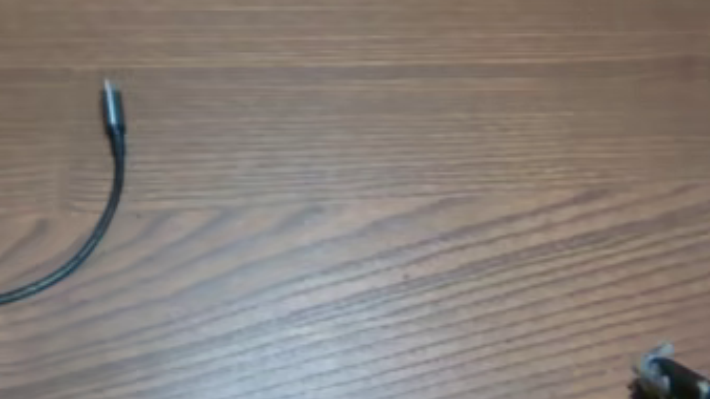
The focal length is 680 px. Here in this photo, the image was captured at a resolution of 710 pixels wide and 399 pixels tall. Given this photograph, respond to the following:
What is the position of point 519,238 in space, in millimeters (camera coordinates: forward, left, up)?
(411, -96, -22)

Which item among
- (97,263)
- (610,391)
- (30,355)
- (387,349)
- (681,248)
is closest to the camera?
(30,355)

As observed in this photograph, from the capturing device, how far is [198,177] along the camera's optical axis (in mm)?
368

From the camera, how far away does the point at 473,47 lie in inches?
18.14

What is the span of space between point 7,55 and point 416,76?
246 mm

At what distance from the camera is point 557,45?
483mm

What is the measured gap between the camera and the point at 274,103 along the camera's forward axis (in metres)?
0.400

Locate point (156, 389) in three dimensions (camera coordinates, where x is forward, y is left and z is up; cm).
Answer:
(32.2, 9.4, -8.9)

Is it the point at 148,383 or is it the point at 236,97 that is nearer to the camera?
the point at 148,383

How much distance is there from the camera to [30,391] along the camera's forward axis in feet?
1.004

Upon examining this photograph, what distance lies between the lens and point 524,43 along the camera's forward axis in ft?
1.560

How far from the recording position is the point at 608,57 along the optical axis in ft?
1.615

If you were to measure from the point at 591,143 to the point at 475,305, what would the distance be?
0.146m

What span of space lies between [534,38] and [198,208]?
0.874 ft

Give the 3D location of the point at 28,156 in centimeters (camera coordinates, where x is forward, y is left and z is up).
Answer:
(34.6, 17.2, 2.3)

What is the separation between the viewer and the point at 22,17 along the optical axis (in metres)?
0.374

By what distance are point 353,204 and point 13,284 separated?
181 millimetres

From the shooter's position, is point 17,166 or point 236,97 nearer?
point 17,166

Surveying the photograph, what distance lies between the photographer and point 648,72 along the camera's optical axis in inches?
19.57

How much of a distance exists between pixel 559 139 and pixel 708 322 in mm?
138

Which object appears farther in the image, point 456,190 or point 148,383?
point 456,190

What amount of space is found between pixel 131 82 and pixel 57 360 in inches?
6.13

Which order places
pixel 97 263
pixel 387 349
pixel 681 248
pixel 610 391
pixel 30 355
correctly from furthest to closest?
pixel 681 248, pixel 610 391, pixel 387 349, pixel 97 263, pixel 30 355
